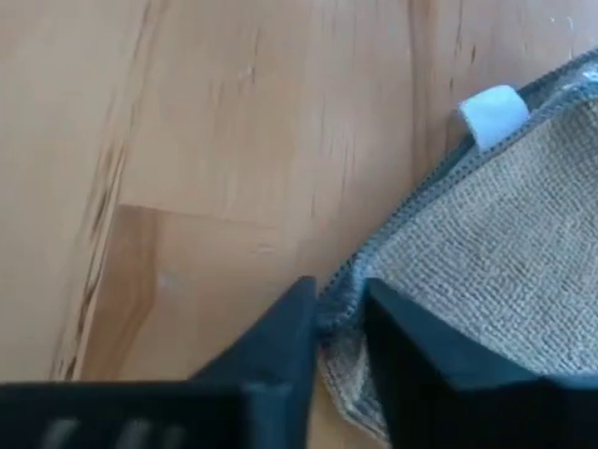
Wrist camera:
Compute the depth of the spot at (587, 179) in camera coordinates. About 11.8 centimetres
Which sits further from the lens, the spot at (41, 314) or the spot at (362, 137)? The spot at (362, 137)
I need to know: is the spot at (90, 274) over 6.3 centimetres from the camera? Yep
